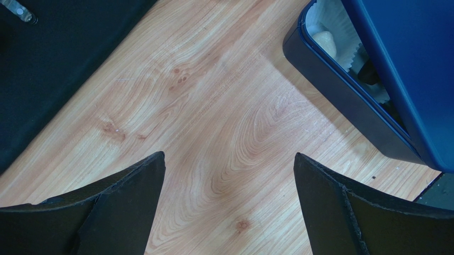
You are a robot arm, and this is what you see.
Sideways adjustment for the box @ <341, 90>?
My estimate is 10.1 cm to the right.
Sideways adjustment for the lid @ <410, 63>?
My estimate is 13.8 cm to the right.
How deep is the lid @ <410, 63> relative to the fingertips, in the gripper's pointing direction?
Something like 7.1 cm.
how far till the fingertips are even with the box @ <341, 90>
That'd be 8.1 cm.
